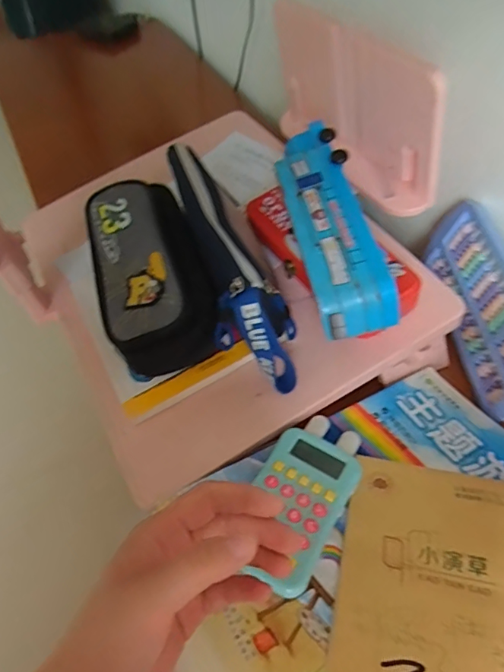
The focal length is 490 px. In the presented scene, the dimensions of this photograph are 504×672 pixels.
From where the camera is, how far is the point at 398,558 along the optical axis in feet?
1.15

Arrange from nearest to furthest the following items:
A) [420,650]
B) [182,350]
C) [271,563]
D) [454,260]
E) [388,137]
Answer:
1. [271,563]
2. [420,650]
3. [182,350]
4. [388,137]
5. [454,260]

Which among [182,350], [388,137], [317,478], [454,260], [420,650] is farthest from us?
[454,260]

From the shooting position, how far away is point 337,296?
14.67 inches

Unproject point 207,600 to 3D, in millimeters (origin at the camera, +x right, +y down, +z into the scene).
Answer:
(-25, 150, 281)

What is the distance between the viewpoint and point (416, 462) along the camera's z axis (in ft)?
1.33

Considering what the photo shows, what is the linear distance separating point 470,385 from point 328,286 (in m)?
0.20

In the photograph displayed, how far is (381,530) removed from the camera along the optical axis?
36.6 cm

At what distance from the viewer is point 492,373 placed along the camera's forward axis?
46.1 cm

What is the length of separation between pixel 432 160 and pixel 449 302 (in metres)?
0.13

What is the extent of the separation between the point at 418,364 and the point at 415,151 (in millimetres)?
203

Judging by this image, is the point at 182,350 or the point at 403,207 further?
the point at 403,207

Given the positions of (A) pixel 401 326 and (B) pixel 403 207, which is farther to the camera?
(B) pixel 403 207

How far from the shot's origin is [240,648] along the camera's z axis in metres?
0.32

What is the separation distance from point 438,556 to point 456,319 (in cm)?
20.8

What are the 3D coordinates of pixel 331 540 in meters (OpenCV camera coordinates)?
(0.058, 0.150, 0.362)

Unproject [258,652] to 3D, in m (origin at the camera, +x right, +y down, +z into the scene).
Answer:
(0.004, 0.200, 0.315)

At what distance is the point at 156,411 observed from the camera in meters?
0.43

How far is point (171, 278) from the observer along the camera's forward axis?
0.43 meters

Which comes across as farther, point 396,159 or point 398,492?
point 396,159

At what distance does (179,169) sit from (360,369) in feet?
0.85

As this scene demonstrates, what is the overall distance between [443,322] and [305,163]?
19.9 cm

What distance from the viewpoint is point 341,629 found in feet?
1.06
